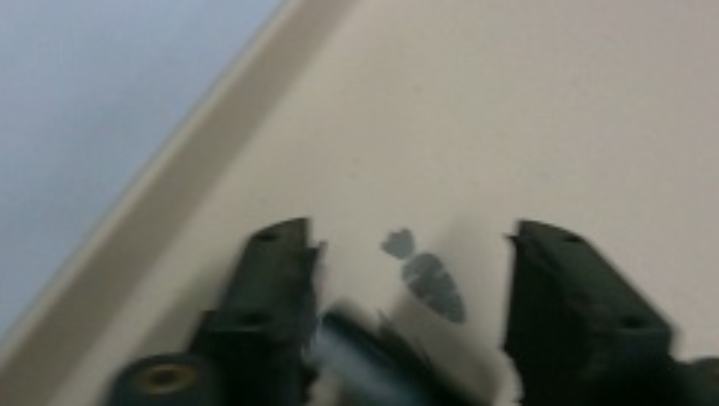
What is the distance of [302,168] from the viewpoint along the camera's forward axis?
122 mm

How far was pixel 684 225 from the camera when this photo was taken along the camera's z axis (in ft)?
0.432

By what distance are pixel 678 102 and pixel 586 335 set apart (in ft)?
0.307

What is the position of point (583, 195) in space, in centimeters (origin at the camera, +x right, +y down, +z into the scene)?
(4.5, -0.1, 13.1)

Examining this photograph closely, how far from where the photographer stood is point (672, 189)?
13.5 centimetres

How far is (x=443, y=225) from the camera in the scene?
122 millimetres

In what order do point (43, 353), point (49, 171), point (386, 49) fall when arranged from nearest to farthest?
point (43, 353), point (49, 171), point (386, 49)

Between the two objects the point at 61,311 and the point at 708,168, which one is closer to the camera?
the point at 61,311

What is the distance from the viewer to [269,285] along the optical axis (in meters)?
0.079

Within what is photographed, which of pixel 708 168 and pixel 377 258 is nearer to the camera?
pixel 377 258

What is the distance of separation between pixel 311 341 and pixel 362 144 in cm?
4.3

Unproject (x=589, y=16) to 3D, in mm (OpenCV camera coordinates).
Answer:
(52, -42, 152)

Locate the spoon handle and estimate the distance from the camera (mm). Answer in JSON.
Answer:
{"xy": [422, 398], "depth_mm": 105}

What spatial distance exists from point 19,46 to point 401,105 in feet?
0.246

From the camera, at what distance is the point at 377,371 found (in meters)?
0.106

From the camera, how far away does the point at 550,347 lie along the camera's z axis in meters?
0.081

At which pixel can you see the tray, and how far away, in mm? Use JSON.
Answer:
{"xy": [687, 88], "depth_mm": 148}

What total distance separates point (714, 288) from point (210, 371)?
104 millimetres

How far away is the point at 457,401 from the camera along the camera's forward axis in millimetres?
106
